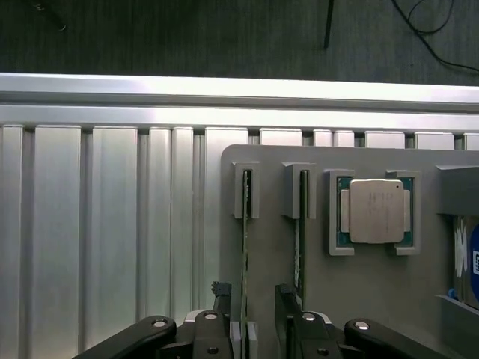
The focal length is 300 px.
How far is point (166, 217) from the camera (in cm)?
21.0
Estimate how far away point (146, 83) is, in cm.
21.1
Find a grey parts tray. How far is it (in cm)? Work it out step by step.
Position in the image: (386, 283)
Edges: (221, 251), (452, 256)
Size in the image = √((452 - 221)² + (256 - 251)²) = 231 px
Physical size ≈ 17.1 cm
Distance = focal length · physical size / size in the image = 300 · 17.1 / 231 = 22.2 cm
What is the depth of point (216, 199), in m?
0.210
